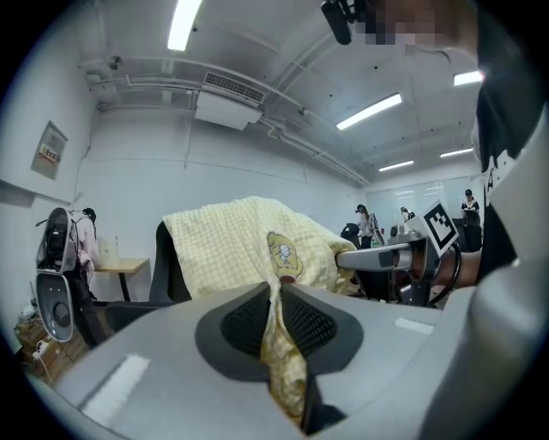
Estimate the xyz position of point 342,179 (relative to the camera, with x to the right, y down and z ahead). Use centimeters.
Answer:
(259.1, -158.9, 446.4)

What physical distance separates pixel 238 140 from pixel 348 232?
2433 millimetres

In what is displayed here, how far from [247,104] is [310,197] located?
245.5 centimetres

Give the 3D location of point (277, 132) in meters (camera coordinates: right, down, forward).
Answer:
(0.060, -1.717, 2.235)

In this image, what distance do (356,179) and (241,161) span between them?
13.820ft

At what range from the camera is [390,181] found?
153.11 inches

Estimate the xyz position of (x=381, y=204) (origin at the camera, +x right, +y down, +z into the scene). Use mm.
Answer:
(4219, -634, 4252)

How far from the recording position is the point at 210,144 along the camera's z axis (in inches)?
74.09

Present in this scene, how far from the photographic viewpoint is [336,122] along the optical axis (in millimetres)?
2623

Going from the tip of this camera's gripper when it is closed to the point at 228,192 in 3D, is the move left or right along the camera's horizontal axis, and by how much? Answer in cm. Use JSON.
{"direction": "left", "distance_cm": 77.5}

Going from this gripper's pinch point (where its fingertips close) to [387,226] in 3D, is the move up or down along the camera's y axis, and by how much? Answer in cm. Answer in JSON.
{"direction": "down", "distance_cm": 15.5}

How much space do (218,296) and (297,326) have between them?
0.06 metres

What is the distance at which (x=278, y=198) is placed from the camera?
105.06 inches

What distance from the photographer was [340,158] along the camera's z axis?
3.74 meters

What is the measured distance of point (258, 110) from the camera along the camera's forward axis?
5.431 feet

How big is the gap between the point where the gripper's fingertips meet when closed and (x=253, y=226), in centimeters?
5.9

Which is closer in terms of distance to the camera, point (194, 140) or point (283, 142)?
point (194, 140)

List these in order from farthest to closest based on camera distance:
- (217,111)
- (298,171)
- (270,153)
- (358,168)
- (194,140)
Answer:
1. (358,168)
2. (298,171)
3. (270,153)
4. (194,140)
5. (217,111)

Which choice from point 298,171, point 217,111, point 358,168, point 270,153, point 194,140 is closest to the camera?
point 217,111

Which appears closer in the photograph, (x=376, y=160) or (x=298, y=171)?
(x=298, y=171)

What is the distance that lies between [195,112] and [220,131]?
0.58 m

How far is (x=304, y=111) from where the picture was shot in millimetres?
1625

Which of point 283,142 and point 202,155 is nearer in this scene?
point 202,155

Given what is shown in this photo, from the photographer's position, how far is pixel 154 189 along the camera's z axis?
1.41 metres

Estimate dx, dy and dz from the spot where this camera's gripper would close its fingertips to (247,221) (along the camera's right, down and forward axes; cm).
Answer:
(-3.6, -5.3, 2.3)

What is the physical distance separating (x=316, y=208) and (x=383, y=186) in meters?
3.42

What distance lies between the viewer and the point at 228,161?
2073 mm
